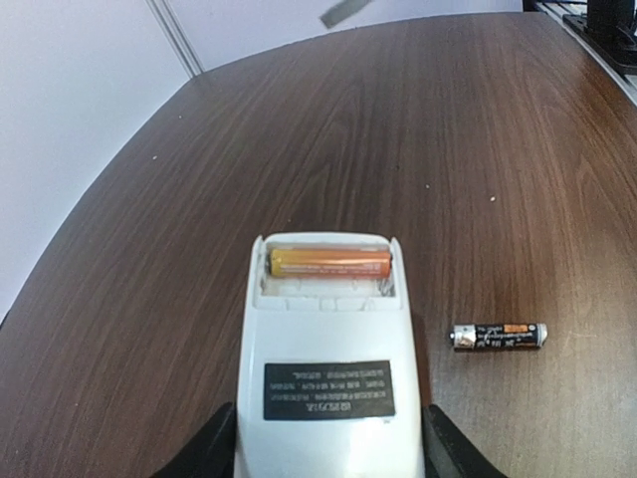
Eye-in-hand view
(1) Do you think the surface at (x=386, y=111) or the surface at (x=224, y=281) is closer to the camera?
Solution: The surface at (x=224, y=281)
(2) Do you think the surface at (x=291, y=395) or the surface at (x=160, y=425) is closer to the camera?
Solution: The surface at (x=291, y=395)
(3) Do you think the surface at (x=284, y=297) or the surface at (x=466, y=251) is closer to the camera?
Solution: The surface at (x=284, y=297)
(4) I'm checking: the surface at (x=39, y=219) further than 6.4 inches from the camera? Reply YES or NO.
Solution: YES
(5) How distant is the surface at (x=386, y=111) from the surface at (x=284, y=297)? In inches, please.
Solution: 9.0 inches
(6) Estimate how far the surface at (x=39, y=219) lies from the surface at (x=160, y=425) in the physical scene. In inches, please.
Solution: 16.7 inches
